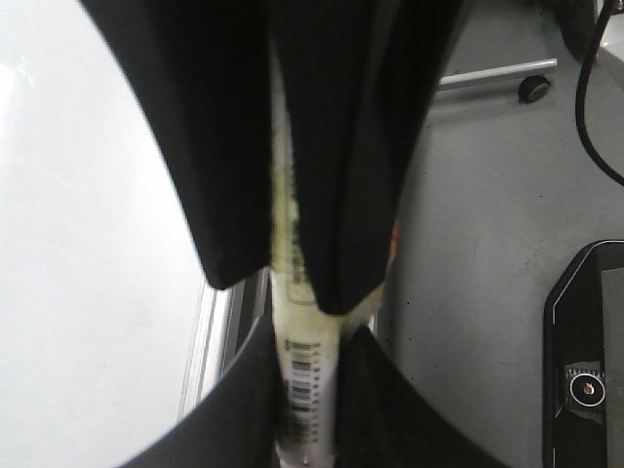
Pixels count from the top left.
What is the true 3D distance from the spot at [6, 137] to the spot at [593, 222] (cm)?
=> 106 centimeters.
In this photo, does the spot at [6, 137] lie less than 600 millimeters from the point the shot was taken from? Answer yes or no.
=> Yes.
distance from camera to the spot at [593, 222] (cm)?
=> 101 centimeters.
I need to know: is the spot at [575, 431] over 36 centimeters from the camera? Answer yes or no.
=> Yes.
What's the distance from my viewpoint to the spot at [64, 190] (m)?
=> 0.29 meters.
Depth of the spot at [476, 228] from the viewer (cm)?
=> 110 centimeters.
